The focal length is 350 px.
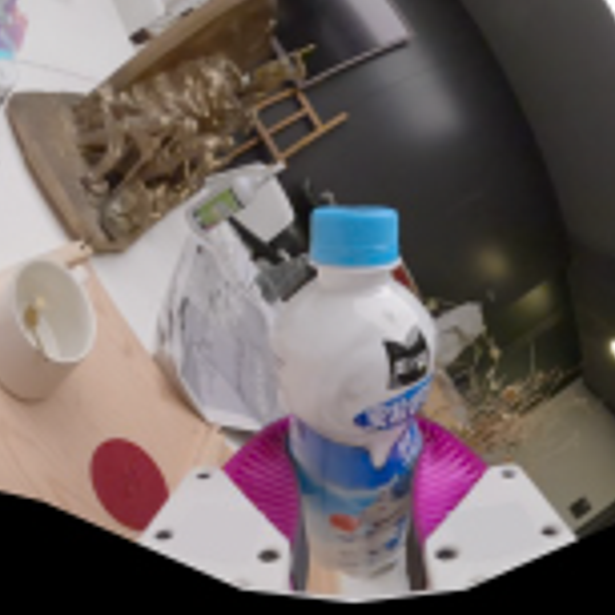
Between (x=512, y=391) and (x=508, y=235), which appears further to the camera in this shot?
(x=508, y=235)

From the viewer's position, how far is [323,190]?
7.593ft

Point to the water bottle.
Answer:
(355, 391)

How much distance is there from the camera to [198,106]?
1.523 ft

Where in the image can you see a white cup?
(42, 323)

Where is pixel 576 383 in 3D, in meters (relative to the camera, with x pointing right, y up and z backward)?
(3.368, -1.062, -3.427)

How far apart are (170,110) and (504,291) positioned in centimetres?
289.5

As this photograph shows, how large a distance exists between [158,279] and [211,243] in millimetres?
244

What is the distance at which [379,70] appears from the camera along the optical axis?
1.988m

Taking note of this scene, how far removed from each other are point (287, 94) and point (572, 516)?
4704 millimetres

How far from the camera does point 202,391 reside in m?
0.453

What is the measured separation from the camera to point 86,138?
0.363 m

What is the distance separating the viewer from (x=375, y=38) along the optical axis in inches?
72.51

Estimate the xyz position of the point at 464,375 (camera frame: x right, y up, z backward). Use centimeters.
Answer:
(150.3, -69.0, -314.1)

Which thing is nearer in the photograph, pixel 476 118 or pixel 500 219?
pixel 476 118

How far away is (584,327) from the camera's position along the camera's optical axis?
2894 millimetres

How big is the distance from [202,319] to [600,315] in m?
3.462

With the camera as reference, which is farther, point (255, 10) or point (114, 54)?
point (114, 54)

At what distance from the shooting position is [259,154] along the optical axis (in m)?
2.222
